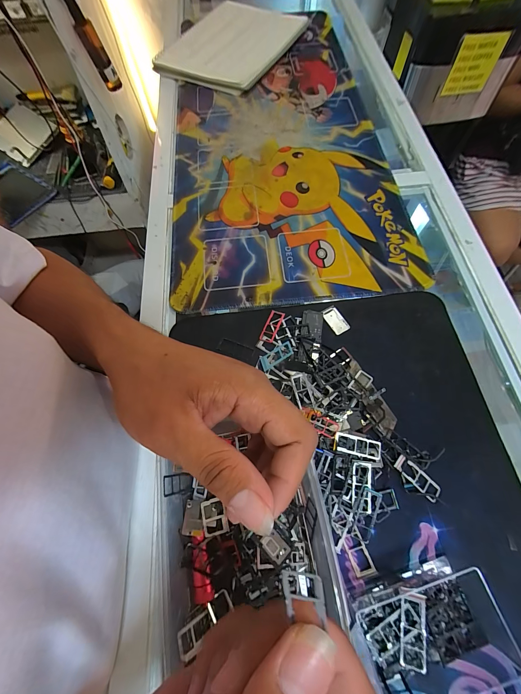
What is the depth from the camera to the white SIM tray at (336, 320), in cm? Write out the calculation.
Edge pixels: (326, 308), (344, 332)
Physical span across the view: about 3.2 cm
Apparent span = sqrt((344 - 326)^2 + (332 - 308)^2) = 30 px
Focal length: about 280 px
Distance = focal length * physical span / apparent span = 280 * 3.2 / 30 = 29.9 cm
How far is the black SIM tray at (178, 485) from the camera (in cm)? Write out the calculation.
Edge pixels: (163, 484), (192, 484)
Physical span across the view: about 2.3 cm
Apparent span = 192 - 163 = 29 px
Distance = focal length * physical span / apparent span = 280 * 2.3 / 29 = 22.2 cm
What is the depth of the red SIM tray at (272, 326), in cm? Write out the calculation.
Edge pixels: (279, 311), (264, 342)
Physical span across the view: about 3.6 cm
Apparent span = sqrt((279 - 264)^2 + (342 - 311)^2) = 34 px
Distance = focal length * physical span / apparent span = 280 * 3.6 / 34 = 29.6 cm
